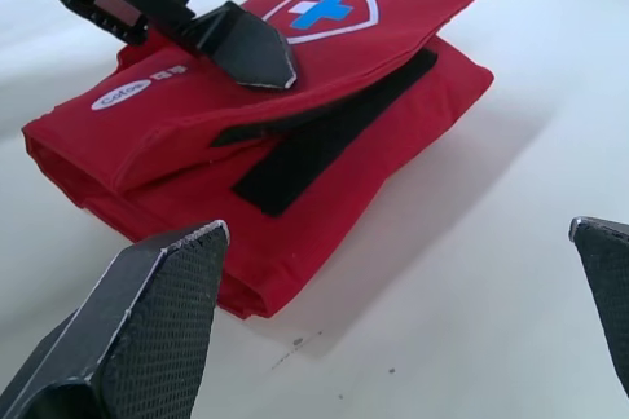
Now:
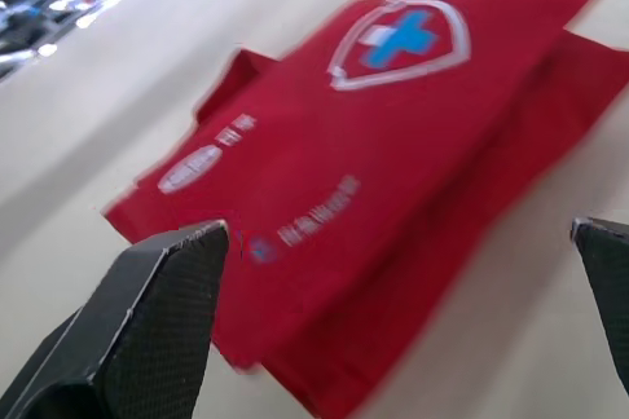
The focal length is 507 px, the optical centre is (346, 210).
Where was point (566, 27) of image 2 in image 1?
[437, 31]
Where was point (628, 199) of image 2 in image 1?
[447, 157]
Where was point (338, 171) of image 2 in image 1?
hidden
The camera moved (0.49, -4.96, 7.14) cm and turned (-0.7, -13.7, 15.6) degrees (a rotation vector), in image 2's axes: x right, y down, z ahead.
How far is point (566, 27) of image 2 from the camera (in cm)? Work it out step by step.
In image 1: (437, 31)
Lens distortion: small
Corrected for the turn = (437, 31) rotated by (0.7, 13.7, -15.6) degrees = (511, -24)
Shift in x = 511 - 566 = -55 px
Pixels from centre = 511 - 346 = 165 px
Depth = (focal length * move right - pixels from centre * move ahead) / shift = (507 * 0.49 - 165 * 7.14) / (-55) = (248.43 - 1178.1) / (-55) = -929.67 / (-55) = 16.9 cm
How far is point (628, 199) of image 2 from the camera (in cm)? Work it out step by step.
In image 1: (447, 157)
Lens distortion: small
Corrected for the turn = (447, 157) rotated by (0.7, 13.7, -15.6) degrees = (560, 102)
Shift in y = 102 - 199 = -97 px
Pixels from centre = 102 - 210 = -108 px
Depth = (focal length * move down - pixels from centre * move ahead) / shift = (507 * (-4.96) - (-108) * 7.14) / (-97) = (-2514.72 - (-771.12)) / (-97) = -1743.6 / (-97) = 18.0 cm
